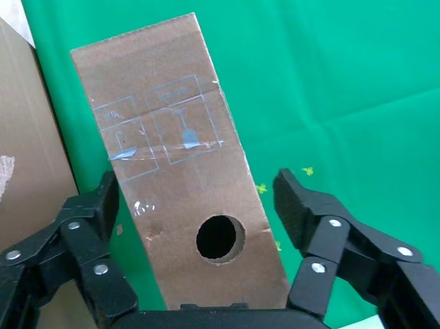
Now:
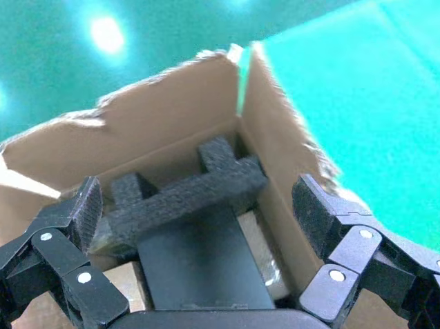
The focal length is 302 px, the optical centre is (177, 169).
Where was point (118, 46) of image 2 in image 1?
out of view
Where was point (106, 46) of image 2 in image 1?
out of view
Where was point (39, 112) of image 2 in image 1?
out of view
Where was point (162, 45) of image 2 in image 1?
out of view
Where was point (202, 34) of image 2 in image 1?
out of view
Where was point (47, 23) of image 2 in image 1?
out of view
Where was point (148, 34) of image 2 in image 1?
out of view
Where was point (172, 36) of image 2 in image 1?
out of view
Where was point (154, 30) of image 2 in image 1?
out of view
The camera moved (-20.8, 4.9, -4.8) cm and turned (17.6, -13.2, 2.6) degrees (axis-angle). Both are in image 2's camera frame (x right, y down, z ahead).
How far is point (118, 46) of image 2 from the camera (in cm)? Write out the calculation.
Same point in image 1: out of view, so can't triangulate
Depth ≈ 47.4 cm
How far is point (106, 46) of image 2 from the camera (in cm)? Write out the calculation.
Same point in image 1: out of view, so can't triangulate
Depth ≈ 47.7 cm
